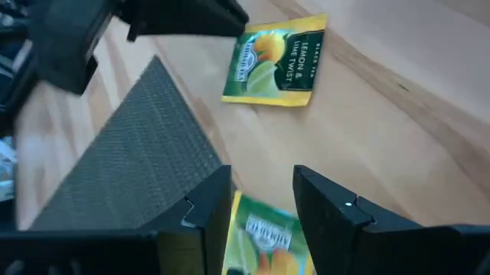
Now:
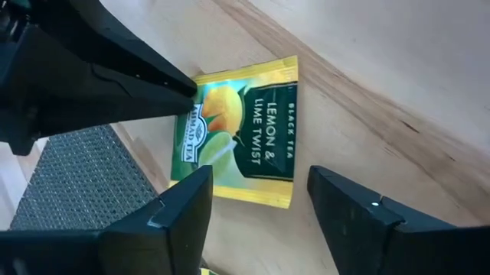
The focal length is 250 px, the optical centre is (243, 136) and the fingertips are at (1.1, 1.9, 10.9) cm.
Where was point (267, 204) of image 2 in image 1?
[292, 105]
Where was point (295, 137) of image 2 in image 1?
[317, 65]
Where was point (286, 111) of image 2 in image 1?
[314, 48]
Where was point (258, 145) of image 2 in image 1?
[291, 69]
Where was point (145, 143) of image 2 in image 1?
[203, 101]
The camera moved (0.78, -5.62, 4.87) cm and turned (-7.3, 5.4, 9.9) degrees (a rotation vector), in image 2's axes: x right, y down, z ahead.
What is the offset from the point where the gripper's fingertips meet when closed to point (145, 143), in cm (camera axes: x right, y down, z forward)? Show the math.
In image 1: (203, 101)
Lens distortion: small
Corrected for the turn = (203, 101) rotated by (7.3, -5.4, -9.9) degrees = (169, 77)
Disparity in y = 77 - 143 = -66 px
Pixels from centre = 77 - 136 = -59 px
Depth = (focal length * move down - pixels from centre * move ahead) / disparity = (250 * (-5.62) - (-59) * 4.87) / (-66) = (-1405 - (-287.33)) / (-66) = -1117.67 / (-66) = 16.9 cm
Right of the camera = (x - centre x) * depth / focal length = (145 - 243) * 16.9 / 250 = -6.6 cm
Down from the camera = (y - centre y) * depth / focal length = (143 - 136) * 16.9 / 250 = 0.5 cm
Offset = (right, down, depth) - fingertips = (-6.6, 0.5, 16.9) - (1.1, 1.9, 10.9) = (-7.7, -1.4, 6.0) cm
If I closed now, would that point be between the fingertips? no
